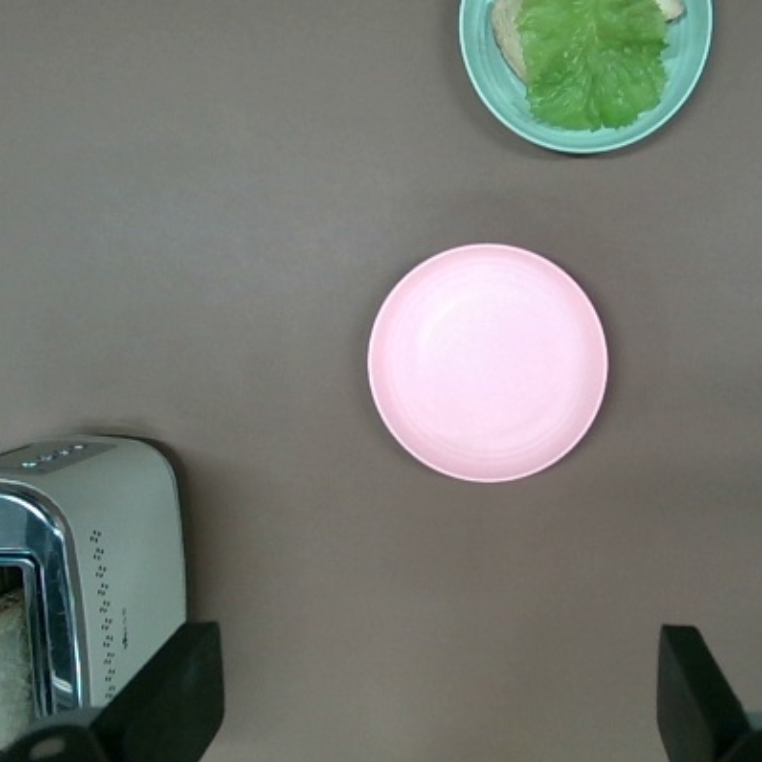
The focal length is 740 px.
Q: Is the toaster on the left or right of the gripper as seen in the photo?
(a) right (b) left
A: (b) left
Q: For this image, determine the depth of the toaster.
(a) 0.50 m (b) 0.89 m
A: (a) 0.50 m
